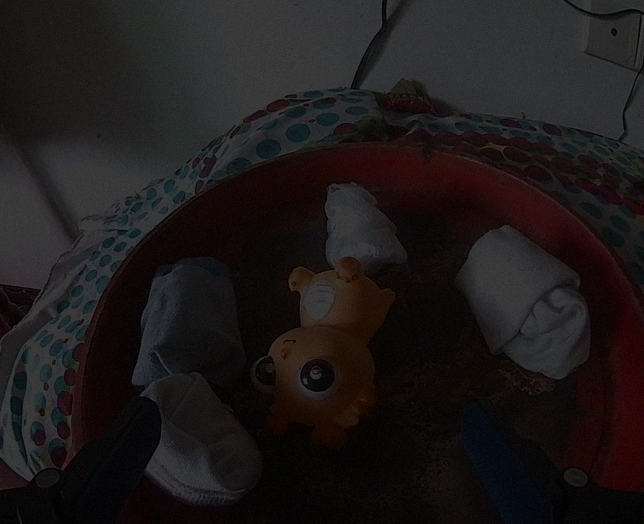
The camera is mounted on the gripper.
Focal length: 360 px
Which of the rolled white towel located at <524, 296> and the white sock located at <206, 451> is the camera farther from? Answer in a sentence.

In terms of distance to the camera, between the rolled white towel located at <524, 296> and the white sock located at <206, 451> the larger belongs to the rolled white towel.

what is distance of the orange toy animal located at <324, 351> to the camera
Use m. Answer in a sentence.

The distance between the lens and the orange toy animal located at <324, 351> is 0.143 metres.

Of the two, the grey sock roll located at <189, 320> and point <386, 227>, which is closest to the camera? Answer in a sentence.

The grey sock roll located at <189, 320> and point <386, 227> differ in depth, and the closer of them is the grey sock roll located at <189, 320>.

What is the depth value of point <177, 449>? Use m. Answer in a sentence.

The camera's distance to point <177, 449> comes out to 0.112 metres.

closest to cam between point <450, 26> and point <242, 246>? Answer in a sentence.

Of point <450, 26> and point <242, 246>, the shallower in depth is point <242, 246>.

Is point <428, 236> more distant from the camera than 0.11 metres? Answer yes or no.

Yes

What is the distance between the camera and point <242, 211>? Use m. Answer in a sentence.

From the viewpoint of this photo, point <242, 211> is 0.275 metres away.

